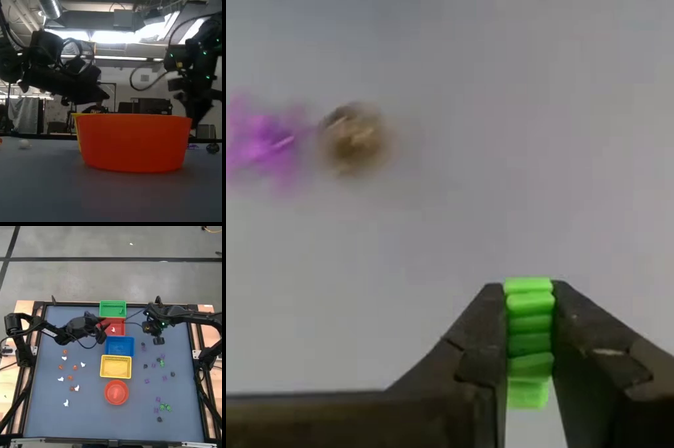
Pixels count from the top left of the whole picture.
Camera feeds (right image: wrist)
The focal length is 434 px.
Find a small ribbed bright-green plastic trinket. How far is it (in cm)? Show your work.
Pixel: (526, 341)
Endpoints: (529, 277), (529, 408)
Apparent span = 408 - 277 = 131 px
Physical span ≈ 3.1 cm
Distance = focal length · physical span / apparent span = 434 · 3.1 / 131 = 10.3 cm
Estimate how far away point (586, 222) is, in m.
0.161
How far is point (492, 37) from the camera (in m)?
0.145
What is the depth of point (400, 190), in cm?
14.9
